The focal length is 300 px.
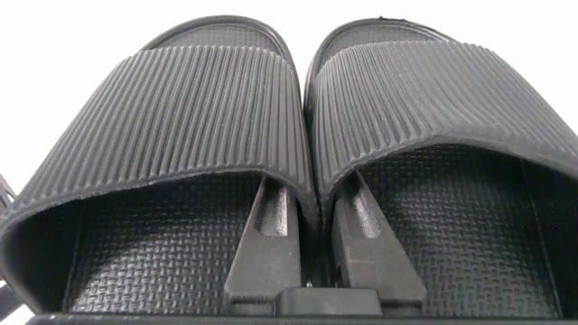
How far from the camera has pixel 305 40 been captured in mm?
377

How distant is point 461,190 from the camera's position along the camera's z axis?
107 millimetres
